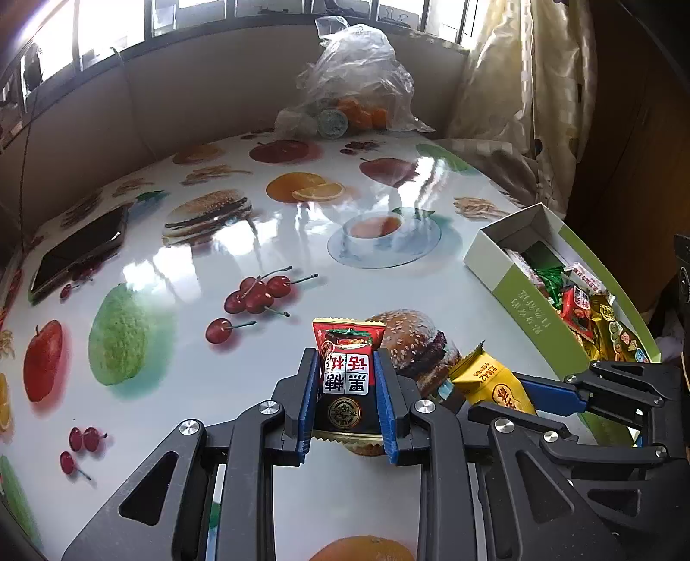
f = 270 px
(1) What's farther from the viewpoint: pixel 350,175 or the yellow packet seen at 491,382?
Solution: Pixel 350,175, it's more distant.
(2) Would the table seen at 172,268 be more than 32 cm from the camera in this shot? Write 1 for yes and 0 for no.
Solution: 0
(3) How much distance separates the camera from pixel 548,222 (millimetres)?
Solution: I'd estimate 230 mm.
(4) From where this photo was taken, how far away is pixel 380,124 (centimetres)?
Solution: It's roughly 36.1 cm from the lens.
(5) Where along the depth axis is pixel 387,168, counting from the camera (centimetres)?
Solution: It's roughly 30.2 cm from the lens.
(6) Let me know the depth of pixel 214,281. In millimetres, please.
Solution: 178 mm or so.
